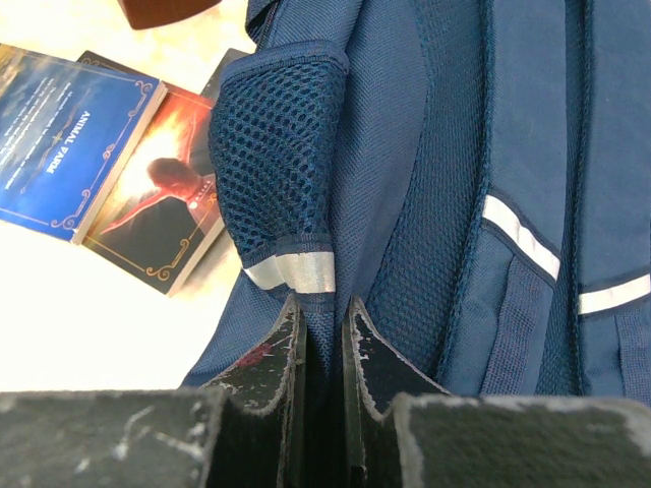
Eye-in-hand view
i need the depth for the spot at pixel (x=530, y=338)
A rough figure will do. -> 183mm
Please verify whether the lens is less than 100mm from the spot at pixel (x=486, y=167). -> no
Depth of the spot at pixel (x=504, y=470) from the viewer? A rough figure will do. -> 30mm
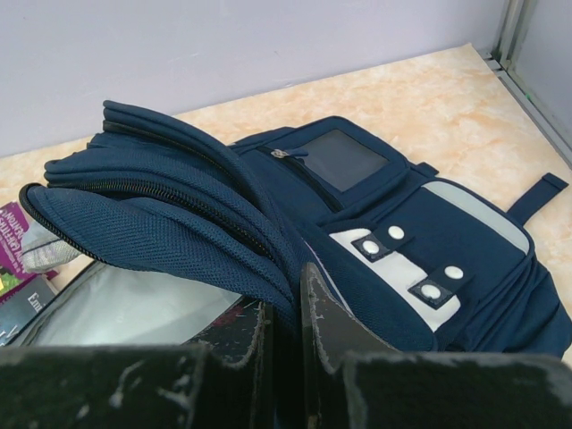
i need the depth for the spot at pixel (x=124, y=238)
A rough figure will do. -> 122mm
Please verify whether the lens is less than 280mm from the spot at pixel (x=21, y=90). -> no
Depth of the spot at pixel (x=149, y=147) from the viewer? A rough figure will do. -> 170mm
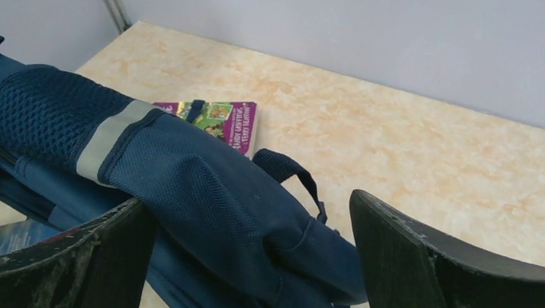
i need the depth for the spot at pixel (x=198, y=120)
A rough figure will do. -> 582mm
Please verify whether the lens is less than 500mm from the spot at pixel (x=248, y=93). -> no
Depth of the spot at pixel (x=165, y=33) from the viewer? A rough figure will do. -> 812mm
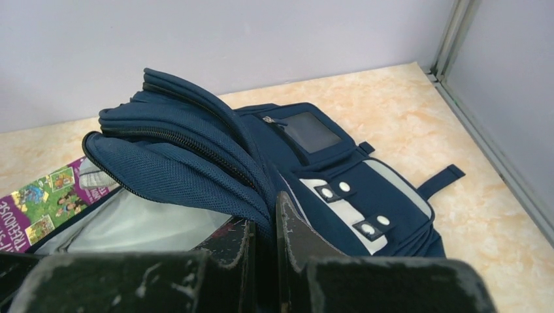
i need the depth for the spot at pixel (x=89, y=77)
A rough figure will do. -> 567mm
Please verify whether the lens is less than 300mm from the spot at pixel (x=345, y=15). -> no
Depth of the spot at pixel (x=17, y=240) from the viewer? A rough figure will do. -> 443mm
